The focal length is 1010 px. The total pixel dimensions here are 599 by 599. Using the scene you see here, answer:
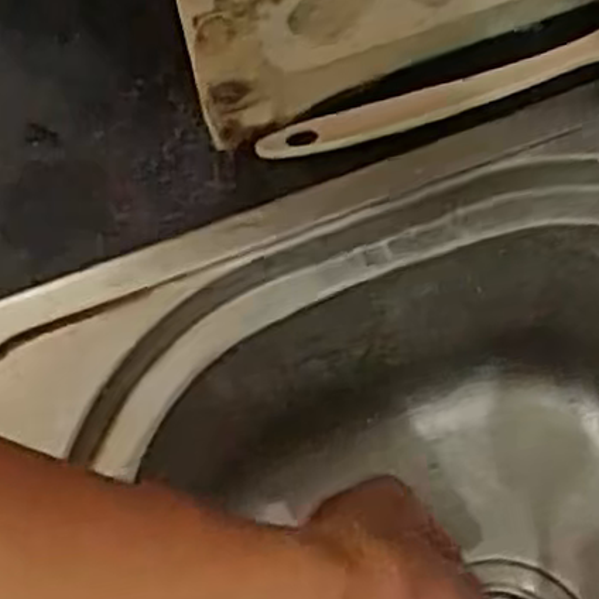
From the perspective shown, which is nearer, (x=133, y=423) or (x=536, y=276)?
(x=133, y=423)

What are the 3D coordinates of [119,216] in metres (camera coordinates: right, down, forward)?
(-0.074, -0.034, 0.420)

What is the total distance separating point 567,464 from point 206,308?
256mm

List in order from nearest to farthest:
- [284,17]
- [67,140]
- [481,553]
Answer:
[284,17] → [67,140] → [481,553]

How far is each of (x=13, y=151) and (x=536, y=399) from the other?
12.02 inches

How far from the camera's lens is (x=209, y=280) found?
1.328 ft

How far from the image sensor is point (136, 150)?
0.429 metres

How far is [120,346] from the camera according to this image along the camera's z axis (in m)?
0.401

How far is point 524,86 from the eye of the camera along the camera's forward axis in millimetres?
414

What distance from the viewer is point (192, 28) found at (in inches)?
13.70

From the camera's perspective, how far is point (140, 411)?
0.407 meters

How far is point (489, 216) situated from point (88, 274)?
166 mm

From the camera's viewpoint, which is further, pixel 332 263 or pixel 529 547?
pixel 529 547

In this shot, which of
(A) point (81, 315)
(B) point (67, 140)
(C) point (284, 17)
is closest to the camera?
(C) point (284, 17)

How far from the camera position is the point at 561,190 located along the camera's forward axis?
41.9 cm

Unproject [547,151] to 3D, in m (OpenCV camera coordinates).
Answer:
(0.103, -0.061, 0.413)

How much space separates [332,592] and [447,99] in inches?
7.85

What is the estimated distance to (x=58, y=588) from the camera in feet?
1.013

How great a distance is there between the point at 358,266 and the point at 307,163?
0.157 feet

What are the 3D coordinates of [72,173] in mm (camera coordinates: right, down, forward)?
(-96, -54, 432)

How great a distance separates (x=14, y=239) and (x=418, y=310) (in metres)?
0.184

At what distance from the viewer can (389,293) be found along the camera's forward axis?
1.447ft

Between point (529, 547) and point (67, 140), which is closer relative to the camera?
point (67, 140)
